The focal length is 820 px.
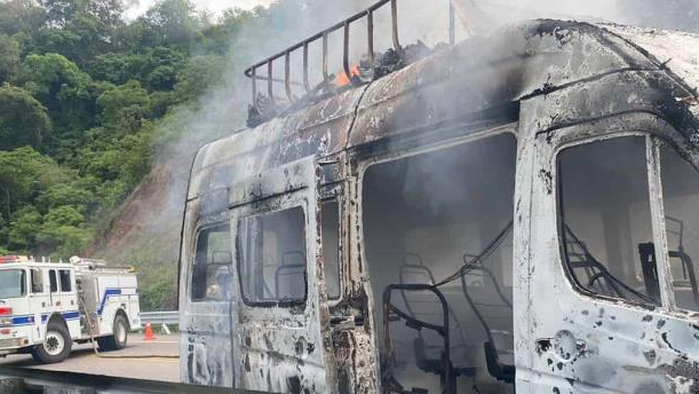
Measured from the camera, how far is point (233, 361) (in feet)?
20.5

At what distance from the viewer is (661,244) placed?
331 centimetres

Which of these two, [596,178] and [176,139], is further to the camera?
[176,139]

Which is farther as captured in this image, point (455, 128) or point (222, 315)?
point (222, 315)

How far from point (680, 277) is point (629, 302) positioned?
473mm

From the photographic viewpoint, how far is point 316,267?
523 cm

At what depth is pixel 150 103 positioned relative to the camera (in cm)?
4814

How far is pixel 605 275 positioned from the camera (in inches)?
141

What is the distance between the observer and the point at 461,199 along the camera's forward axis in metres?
6.33

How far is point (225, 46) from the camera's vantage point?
40.2 meters

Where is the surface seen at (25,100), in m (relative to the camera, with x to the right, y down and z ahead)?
(-19.40, -5.80, 50.07)

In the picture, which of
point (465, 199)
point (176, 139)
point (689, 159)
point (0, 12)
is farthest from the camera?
point (0, 12)

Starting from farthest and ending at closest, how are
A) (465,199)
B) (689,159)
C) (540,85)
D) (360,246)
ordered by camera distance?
(465,199)
(360,246)
(540,85)
(689,159)

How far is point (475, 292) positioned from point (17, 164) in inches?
1628

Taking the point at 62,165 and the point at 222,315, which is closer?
the point at 222,315

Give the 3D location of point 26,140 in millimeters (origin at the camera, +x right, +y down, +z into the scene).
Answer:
(-19772, -3473, 51197)

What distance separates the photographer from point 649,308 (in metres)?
3.19

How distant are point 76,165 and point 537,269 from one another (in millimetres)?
47450

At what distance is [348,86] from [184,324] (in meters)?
2.69

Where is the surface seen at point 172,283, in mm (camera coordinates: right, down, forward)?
(-6409, 3131, 29962)

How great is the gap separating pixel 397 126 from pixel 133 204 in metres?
35.9

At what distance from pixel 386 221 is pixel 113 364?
11.2 m

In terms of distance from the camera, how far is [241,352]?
6.13m
